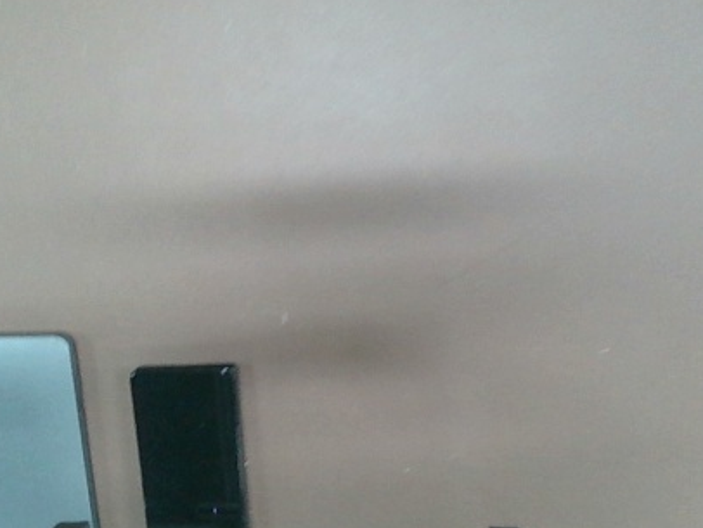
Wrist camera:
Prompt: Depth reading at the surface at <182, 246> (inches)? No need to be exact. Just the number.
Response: 17

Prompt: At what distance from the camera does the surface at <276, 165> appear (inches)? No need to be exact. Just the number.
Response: 17

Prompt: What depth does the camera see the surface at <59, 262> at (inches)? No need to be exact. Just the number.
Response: 17

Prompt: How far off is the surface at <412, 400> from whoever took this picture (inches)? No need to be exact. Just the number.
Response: 18

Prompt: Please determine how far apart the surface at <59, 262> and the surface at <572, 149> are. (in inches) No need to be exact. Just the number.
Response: 13

